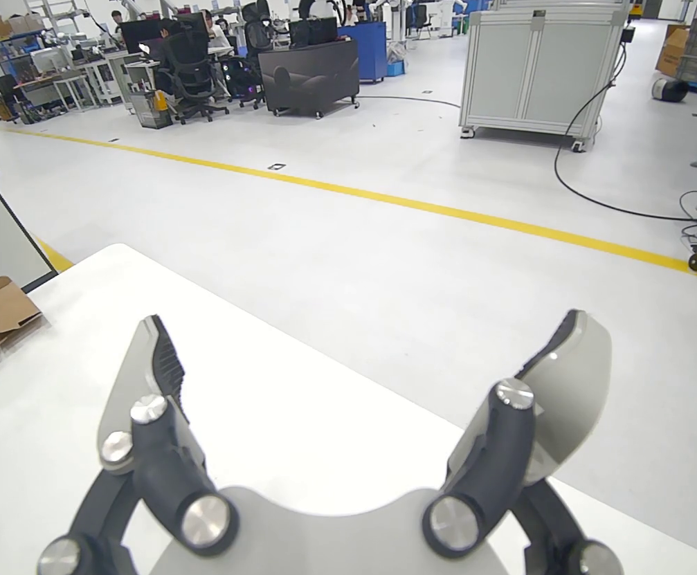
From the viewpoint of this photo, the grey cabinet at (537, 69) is 7.4ft away.
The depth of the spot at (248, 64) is 11.7ft.
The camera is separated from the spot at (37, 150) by 10.2ft.
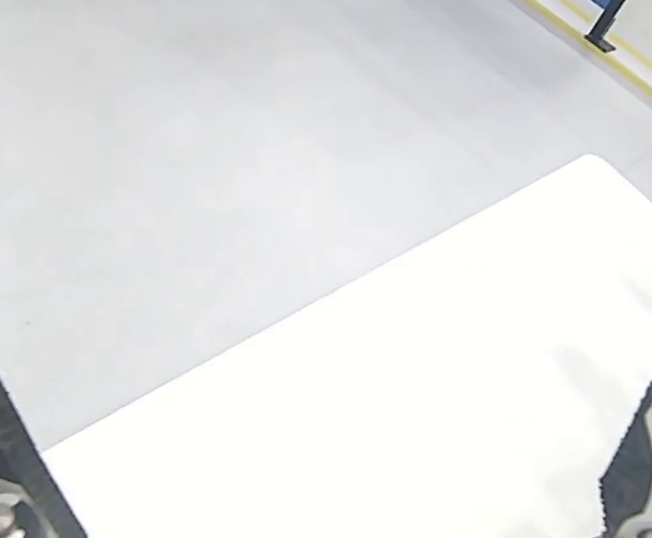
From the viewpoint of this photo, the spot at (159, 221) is 4.3ft away.
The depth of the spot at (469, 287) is 1.8ft.
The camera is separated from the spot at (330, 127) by 5.9ft.
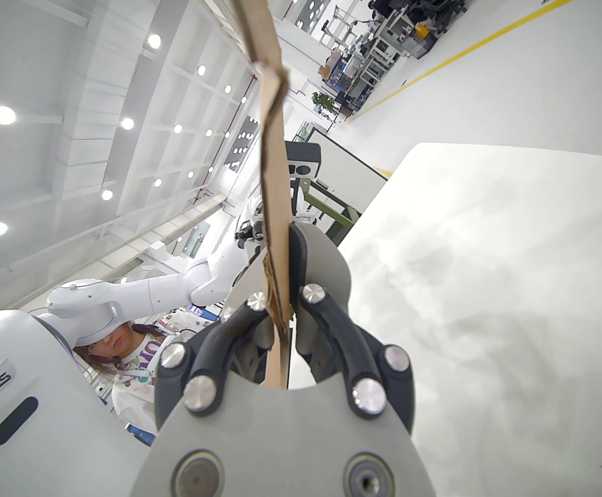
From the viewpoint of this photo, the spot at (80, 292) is 1.5ft away.
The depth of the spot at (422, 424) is 0.7ft.
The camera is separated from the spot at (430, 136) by 5.4ft.
